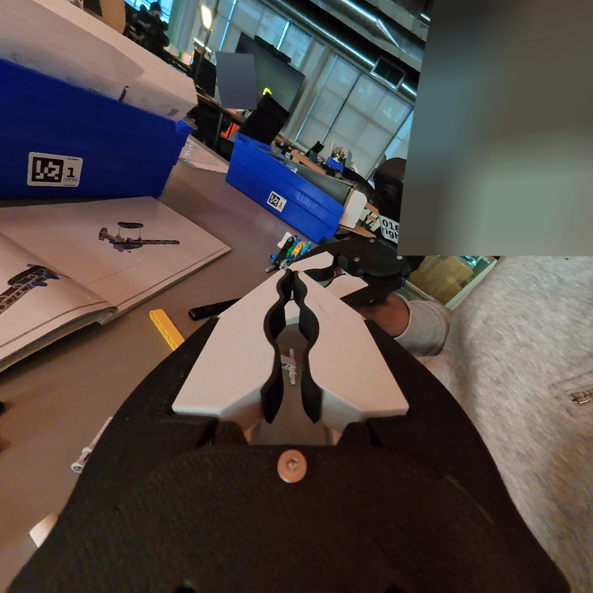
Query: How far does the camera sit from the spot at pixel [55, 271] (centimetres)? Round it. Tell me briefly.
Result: Approximately 17 cm.
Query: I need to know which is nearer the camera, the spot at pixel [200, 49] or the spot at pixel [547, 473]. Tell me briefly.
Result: The spot at pixel [547, 473], I think.
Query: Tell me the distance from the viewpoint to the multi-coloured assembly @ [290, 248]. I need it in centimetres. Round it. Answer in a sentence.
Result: I'd say 35 cm.
